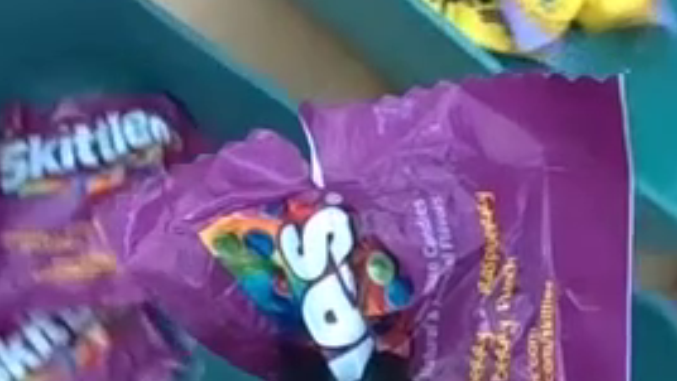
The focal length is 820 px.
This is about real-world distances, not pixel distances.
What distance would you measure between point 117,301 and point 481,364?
0.137 meters

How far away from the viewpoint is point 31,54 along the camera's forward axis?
22.3 centimetres

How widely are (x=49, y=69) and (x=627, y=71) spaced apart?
178 millimetres

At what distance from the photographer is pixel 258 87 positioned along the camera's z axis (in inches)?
8.04

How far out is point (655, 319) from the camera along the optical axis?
0.571 ft

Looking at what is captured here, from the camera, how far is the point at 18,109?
0.230m

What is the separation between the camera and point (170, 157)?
22.8 cm

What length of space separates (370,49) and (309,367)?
0.154 metres

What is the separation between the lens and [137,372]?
0.221 metres

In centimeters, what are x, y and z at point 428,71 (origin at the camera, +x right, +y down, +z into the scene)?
(2.2, -3.0, 21.5)

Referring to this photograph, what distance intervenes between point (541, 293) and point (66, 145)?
157 millimetres

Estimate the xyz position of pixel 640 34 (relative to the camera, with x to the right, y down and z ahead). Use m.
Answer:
(0.096, -0.050, 0.273)

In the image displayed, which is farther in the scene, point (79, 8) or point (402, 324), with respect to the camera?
point (79, 8)

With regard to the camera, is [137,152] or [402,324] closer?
[402,324]

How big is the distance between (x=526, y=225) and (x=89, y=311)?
147mm

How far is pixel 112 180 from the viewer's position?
0.222 metres

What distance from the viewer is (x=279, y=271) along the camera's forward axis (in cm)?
10.0

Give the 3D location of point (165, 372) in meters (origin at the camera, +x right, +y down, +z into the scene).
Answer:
(-0.048, 0.051, 0.222)

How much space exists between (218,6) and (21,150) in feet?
0.259

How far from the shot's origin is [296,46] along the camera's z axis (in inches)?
10.33
